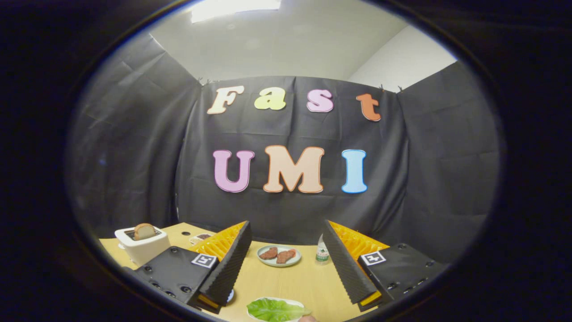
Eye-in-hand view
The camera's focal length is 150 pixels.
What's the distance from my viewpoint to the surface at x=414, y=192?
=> The camera is 66 centimetres from the surface at x=414, y=192.
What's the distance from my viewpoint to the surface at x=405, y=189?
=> The camera is 73 centimetres from the surface at x=405, y=189.
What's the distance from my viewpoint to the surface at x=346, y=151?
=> The camera is 81 centimetres from the surface at x=346, y=151.
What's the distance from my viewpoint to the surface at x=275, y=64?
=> The camera is 151 centimetres from the surface at x=275, y=64.
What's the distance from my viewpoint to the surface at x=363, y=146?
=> The camera is 81 centimetres from the surface at x=363, y=146.
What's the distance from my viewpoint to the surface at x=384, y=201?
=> The camera is 74 centimetres from the surface at x=384, y=201.
